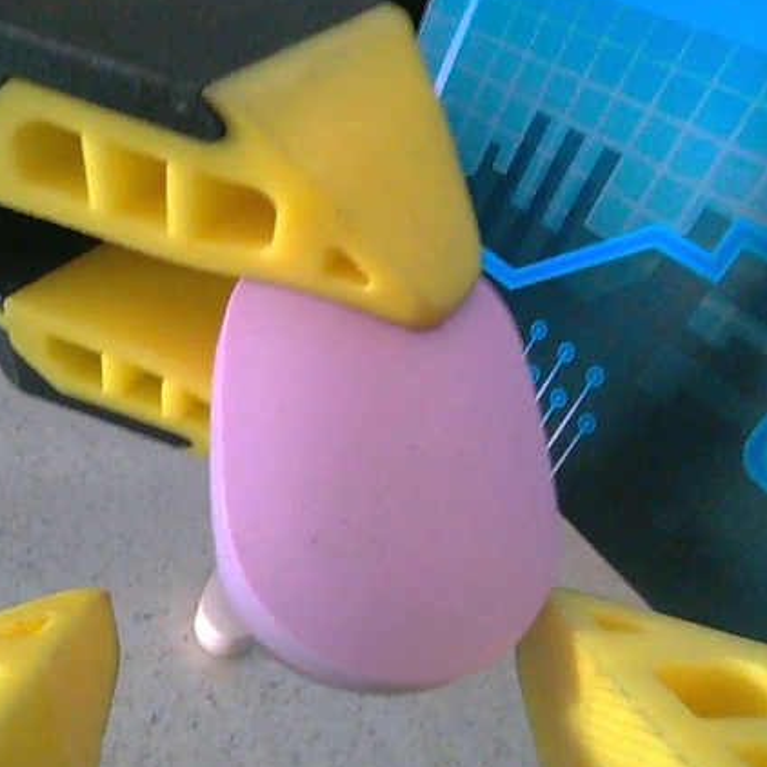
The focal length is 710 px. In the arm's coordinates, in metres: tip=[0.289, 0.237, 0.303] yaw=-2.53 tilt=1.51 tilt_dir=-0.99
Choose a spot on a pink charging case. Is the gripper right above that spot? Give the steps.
Pink charging case: pixel (377, 482)
Where the gripper would land: (316, 625)
Gap right in the picture: about -0.003 m
Gap up in the picture: about -0.004 m
Picture right, in the arm's axes = (cos(yaw), sin(yaw)) = (cos(-2.53), sin(-2.53)) = (-0.819, -0.574)
Picture up, in the arm's axes = (-sin(yaw), cos(yaw)) = (0.574, -0.819)
Move = gap right * picture right + gap up * picture up = -0.003 * (-0.819, -0.574) + (-0.004) * (0.574, -0.819) = (0.000, 0.005) m
Goal = tip + move = (0.289, 0.237) + (0.000, 0.005) = (0.289, 0.242) m
Length of the move = sqrt(0.000^2 + 0.005^2) = 0.005 m
Lined up (within 0.02 m)? 0.005 < 0.02, so yes
